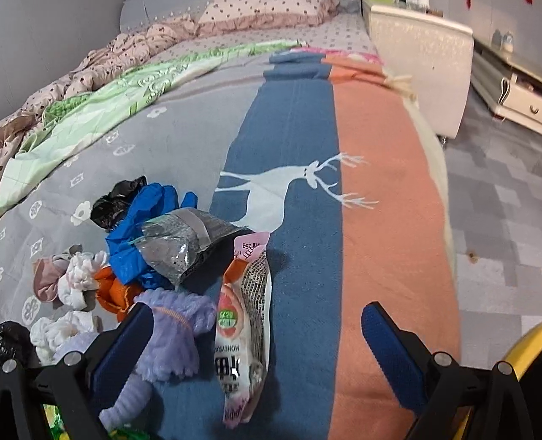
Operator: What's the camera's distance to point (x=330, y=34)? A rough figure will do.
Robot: 83 centimetres
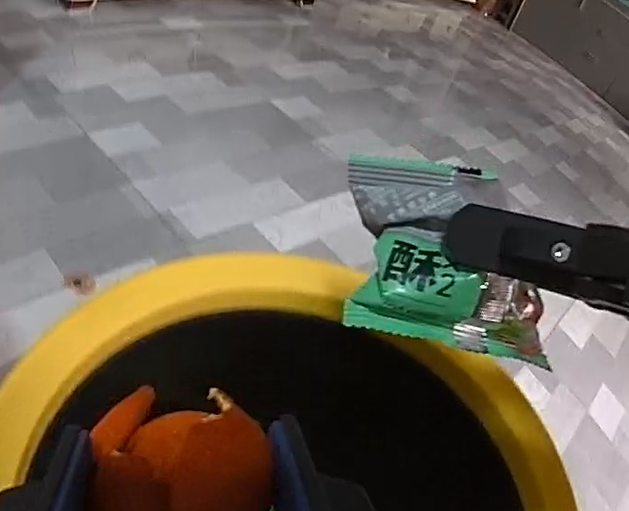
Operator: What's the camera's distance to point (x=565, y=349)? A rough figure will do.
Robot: 134 centimetres
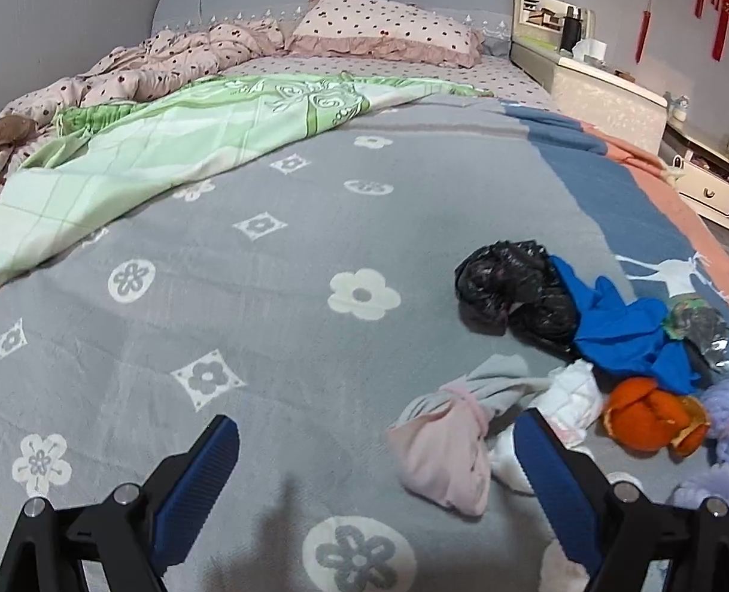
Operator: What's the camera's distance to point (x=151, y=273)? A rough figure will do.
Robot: 26 centimetres
